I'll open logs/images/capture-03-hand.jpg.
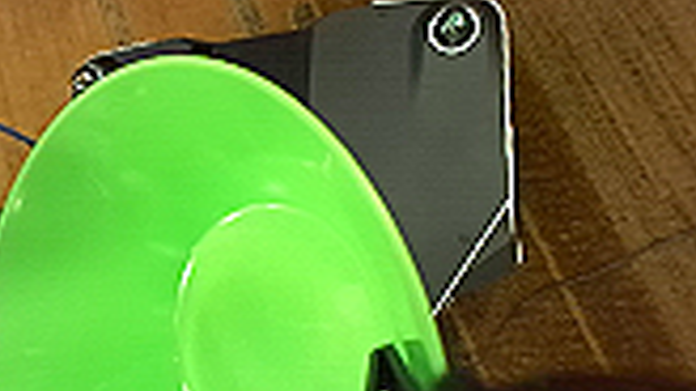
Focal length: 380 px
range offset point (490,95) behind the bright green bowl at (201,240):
9 inches.
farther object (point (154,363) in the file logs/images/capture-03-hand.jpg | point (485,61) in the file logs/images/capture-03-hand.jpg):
Point (485,61) in the file logs/images/capture-03-hand.jpg.
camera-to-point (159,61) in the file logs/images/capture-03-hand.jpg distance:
6 inches.
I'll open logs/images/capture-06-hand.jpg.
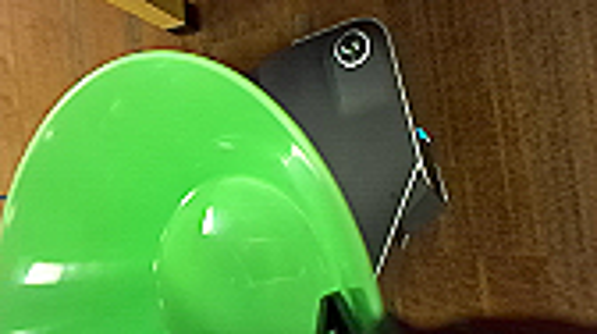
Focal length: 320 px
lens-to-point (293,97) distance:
21 inches.
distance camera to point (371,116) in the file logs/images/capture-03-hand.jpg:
18 inches.
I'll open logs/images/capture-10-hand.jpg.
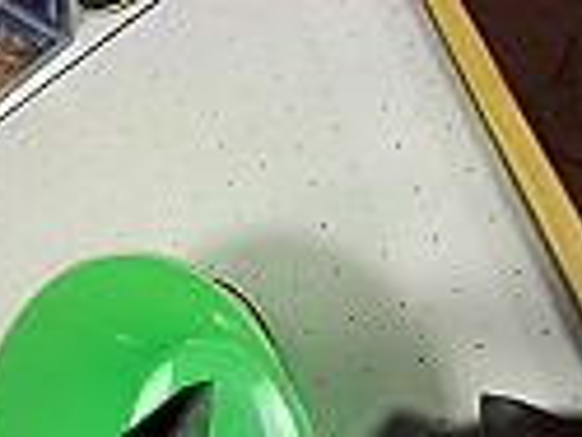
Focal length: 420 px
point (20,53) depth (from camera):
15 inches.
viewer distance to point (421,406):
7 inches.
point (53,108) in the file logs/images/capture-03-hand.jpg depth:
39 inches.
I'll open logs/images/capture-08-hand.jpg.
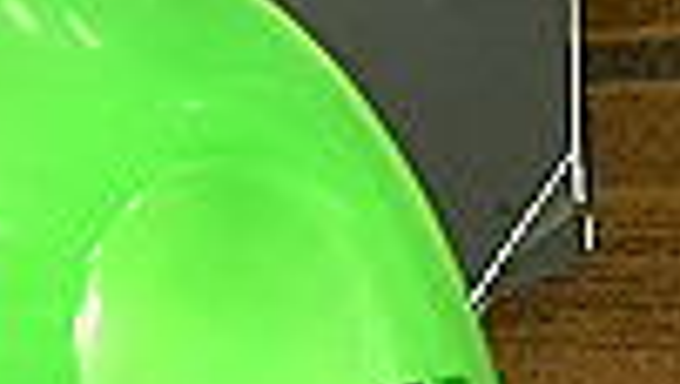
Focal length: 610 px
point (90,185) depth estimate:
7 inches.
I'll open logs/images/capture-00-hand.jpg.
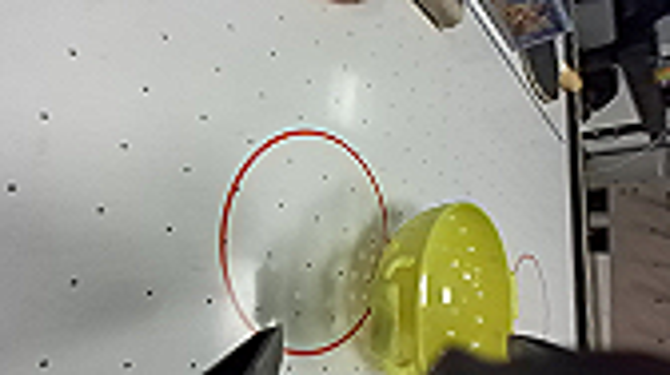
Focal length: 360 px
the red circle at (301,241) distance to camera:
8 inches.
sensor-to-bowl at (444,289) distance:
10 inches.
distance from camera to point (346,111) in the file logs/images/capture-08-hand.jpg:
5 inches.
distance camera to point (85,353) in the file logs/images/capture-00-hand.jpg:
5 inches.
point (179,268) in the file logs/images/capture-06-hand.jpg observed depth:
7 inches.
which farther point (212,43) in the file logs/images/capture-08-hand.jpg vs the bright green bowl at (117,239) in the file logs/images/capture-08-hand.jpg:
The bright green bowl at (117,239) in the file logs/images/capture-08-hand.jpg.
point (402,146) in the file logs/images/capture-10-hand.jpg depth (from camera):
8 inches.
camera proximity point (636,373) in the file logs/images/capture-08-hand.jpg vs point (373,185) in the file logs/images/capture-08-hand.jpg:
Point (373,185) in the file logs/images/capture-08-hand.jpg.
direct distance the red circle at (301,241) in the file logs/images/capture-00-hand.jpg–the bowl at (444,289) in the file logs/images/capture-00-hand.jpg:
5 inches.
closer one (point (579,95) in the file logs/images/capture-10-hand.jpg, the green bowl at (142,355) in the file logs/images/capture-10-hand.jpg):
The green bowl at (142,355) in the file logs/images/capture-10-hand.jpg.
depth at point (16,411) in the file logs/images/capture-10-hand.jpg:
8 inches.
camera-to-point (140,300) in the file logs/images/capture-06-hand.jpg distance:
7 inches.
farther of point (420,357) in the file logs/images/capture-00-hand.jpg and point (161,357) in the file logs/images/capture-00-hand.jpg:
Point (420,357) in the file logs/images/capture-00-hand.jpg.
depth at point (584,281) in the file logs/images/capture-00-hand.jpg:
22 inches.
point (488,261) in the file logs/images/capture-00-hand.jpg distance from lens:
10 inches.
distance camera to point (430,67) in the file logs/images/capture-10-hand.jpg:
8 inches.
